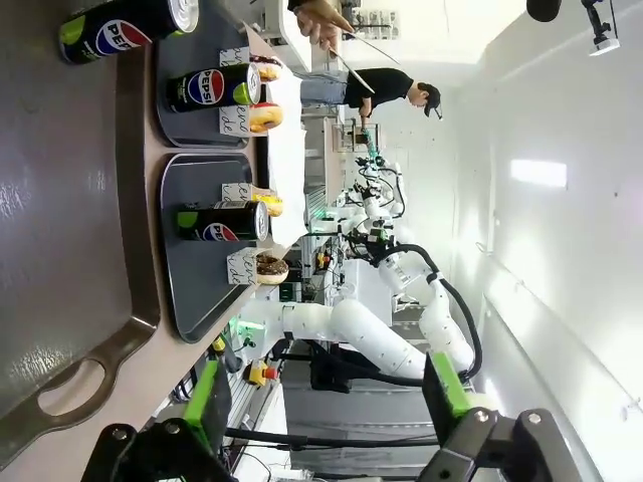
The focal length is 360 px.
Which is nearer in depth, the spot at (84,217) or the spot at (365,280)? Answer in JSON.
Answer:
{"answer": "spot at (84,217)"}
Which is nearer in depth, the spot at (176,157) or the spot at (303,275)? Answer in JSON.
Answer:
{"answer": "spot at (176,157)"}
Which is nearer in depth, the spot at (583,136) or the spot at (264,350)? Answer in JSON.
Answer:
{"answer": "spot at (264,350)"}
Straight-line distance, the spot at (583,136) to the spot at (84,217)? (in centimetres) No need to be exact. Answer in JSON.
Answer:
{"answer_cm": 257}
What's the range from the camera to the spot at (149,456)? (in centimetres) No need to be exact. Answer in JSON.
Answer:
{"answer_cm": 9}
